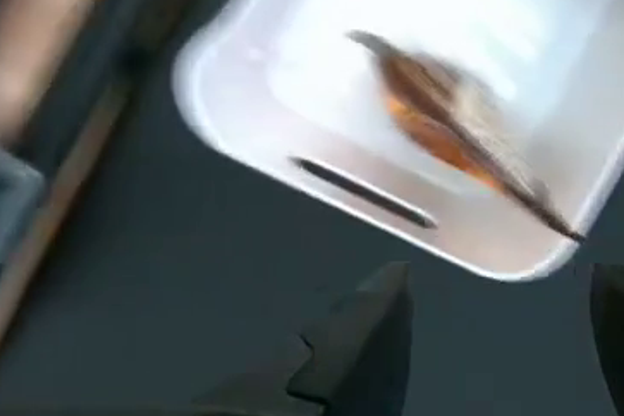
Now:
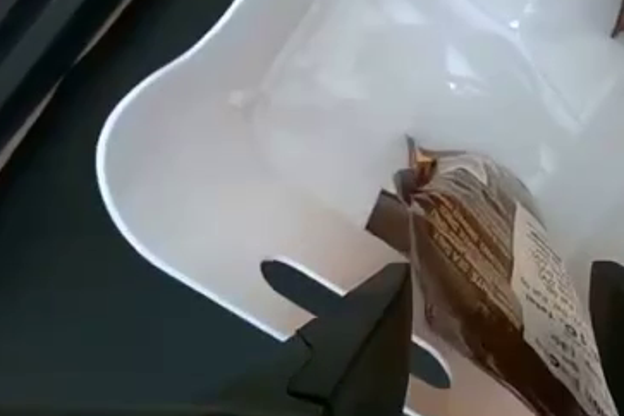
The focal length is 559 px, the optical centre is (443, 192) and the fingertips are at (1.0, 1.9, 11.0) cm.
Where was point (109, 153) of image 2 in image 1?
[177, 90]
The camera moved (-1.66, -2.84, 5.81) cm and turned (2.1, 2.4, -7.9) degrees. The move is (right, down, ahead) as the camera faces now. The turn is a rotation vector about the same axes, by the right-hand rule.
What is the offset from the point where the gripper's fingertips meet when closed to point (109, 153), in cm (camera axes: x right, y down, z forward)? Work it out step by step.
Match in image 1: (177, 90)
Lens distortion: small
Corrected for the turn = (177, 90) rotated by (-2.1, -2.4, 7.9) degrees = (165, 72)
Parallax in y = 72 − 153 = -81 px
Pixels from centre = 72 − 192 = -120 px
Depth = (focal length × move down − pixels from centre × move ahead) ÷ parallax = (559 × (-2.84) − (-120) × 5.81) ÷ (-81) = (-1587.56 − (-697.2)) ÷ (-81) = -890.36 ÷ (-81) = 11.0 cm
Right of the camera = (x − centre x) × depth ÷ focal length = (109 − 443) × 11.0 ÷ 559 = -6.6 cm
Down from the camera = (y − centre y) × depth ÷ focal length = (153 − 192) × 11.0 ÷ 559 = -0.8 cm
Offset = (right, down, depth) − fingertips = (-6.6, -0.8, 11.0) − (1.0, 1.9, 11.0) = (-7.6, -2.7, 0.0) cm
Between the fingers? no
